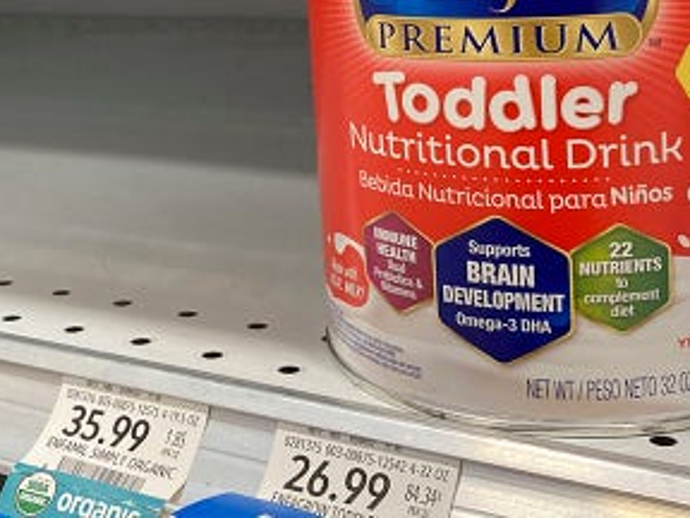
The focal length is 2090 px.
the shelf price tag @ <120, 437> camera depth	61 centimetres
